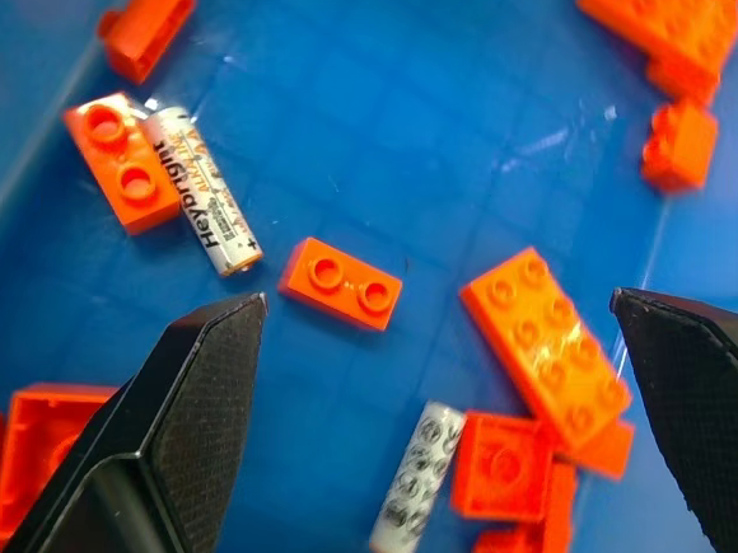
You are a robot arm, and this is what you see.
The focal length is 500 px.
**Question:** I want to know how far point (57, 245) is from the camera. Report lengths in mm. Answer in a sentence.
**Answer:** The camera is separated from point (57, 245) by 127 millimeters.

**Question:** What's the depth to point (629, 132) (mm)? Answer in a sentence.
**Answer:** The z-distance from the camera to point (629, 132) is 213 millimeters.

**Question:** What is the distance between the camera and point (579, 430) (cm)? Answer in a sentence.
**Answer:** From the viewpoint of this photo, point (579, 430) is 15.6 centimeters away.

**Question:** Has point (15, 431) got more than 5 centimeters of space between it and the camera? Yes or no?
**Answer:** yes

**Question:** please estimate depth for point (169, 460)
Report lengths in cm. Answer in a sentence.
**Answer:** Point (169, 460) appears at a camera distance of 6.2 centimeters.

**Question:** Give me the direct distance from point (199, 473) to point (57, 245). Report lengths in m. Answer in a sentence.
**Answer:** Measured point to point, point (199, 473) and point (57, 245) are 0.088 meters apart.

